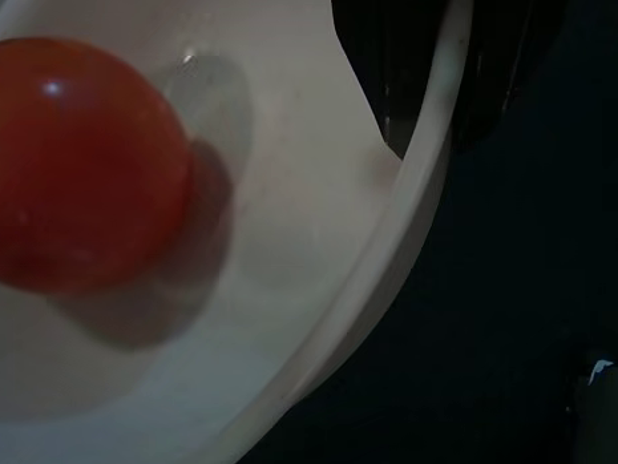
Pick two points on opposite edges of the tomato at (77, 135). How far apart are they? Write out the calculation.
Actual size ~ 5.9 cm
Edges: (77, 43), (77, 291)
Size in pixels = 291 - 43 = 248 px
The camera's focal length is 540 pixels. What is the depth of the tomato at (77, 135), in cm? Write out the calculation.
Depth = focal length * actual size / size in pixels = 540 * 5.9 / 248 = 12.8 cm
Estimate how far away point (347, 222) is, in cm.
11.6
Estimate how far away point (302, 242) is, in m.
0.120
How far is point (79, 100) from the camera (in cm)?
12.9
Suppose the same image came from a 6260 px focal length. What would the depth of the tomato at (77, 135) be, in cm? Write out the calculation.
Depth = focal length * actual size / size in pixels = 6260 * 5.9 / 248 = 148.9 cm
